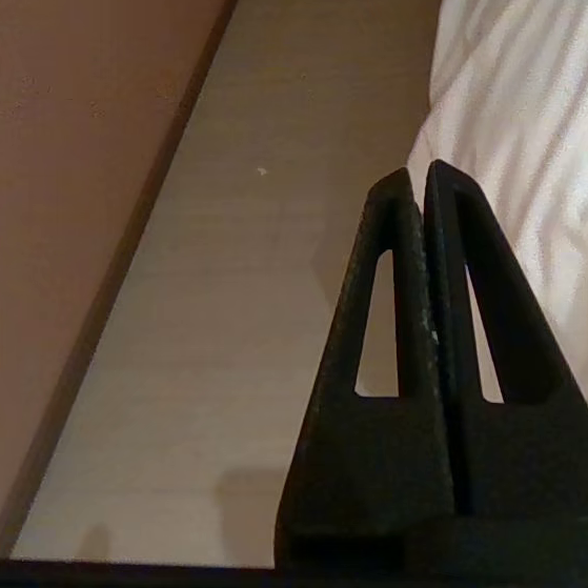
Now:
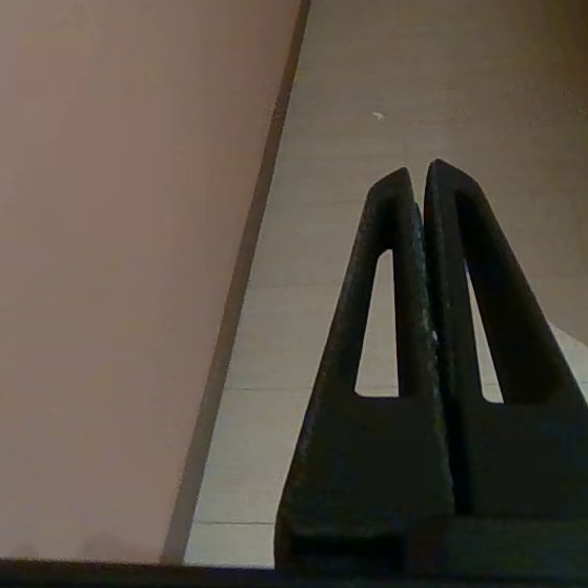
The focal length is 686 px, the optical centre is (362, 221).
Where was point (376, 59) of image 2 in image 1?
[271, 106]
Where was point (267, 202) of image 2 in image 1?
[129, 268]
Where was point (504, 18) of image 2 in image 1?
[410, 61]
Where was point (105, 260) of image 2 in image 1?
out of view
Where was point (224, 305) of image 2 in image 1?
[50, 392]
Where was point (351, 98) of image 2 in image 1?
[238, 150]
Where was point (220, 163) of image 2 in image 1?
[48, 241]
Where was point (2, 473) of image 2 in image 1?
out of view
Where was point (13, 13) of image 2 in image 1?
out of view
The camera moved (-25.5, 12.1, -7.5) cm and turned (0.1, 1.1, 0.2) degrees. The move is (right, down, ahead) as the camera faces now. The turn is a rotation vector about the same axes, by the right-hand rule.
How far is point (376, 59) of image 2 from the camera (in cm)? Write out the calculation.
Same point in image 1: (271, 106)
Lens distortion: small
Without the rotation = (271, 106) rotated by (-0.1, -1.1, -0.2) degrees = (257, 107)
Disparity in x = 257 − 376 = -119 px
Pixels from centre = 257 − 362 = -105 px
Depth = (focal length × move right − pixels from centre × move ahead) / disparity = (686 × (-25.5) − (-105) × (-7.5)) / (-119) = (-17493 − 787.5) / (-119) = -18280.5 / (-119) = 153.6 cm
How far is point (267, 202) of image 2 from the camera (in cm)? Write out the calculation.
Same point in image 1: (129, 268)
Lens distortion: small
Without the rotation = (129, 268) rotated by (-0.1, -1.1, -0.2) degrees = (114, 270)
Disparity in x = 114 − 267 = -153 px
Pixels from centre = 114 − 362 = -248 px
Depth = (focal length × move right − pixels from centre × move ahead) / disparity = (686 × (-25.5) − (-248) × (-7.5)) / (-153) = (-17493 − 1860) / (-153) = -19353 / (-153) = 126.5 cm
